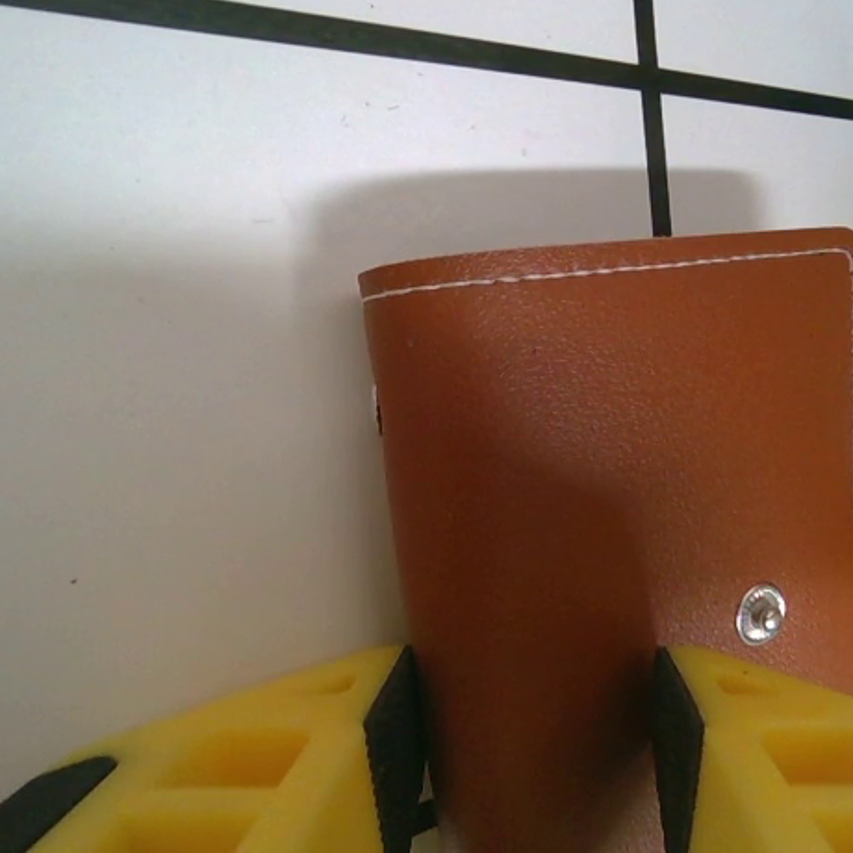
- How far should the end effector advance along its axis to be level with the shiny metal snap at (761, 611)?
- 0.9 centimeters
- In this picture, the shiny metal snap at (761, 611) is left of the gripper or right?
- right
